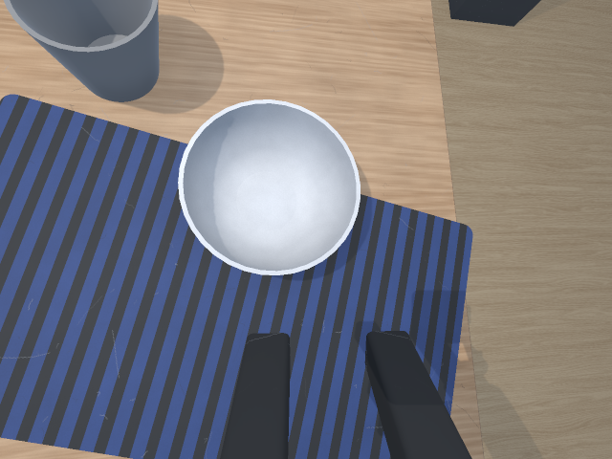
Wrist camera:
- Where does the bowl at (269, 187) sit laterally compared with the fingertips?
- Left 3.2 cm.
- Project the fingertip-to-bowl vector onto the approach axis: how long is it?
- Roughly 19.2 cm.
- What is the lateral distance, with direction, from the gripper tips to the cup?
- Left 16.4 cm.
- Give me the depth of the cup.
- Roughly 28.9 cm.
- Tell me the along-axis distance from the gripper's tips to the surface at (135, 151).
- Roughly 19.0 cm.
- Is the gripper more to the left than the surface at (10, 414) is? Return a boolean.
- False
- Say the move that gets the fingers lined up with the surface at (135, 151).
- Left 13.5 cm, up 4.8 cm.
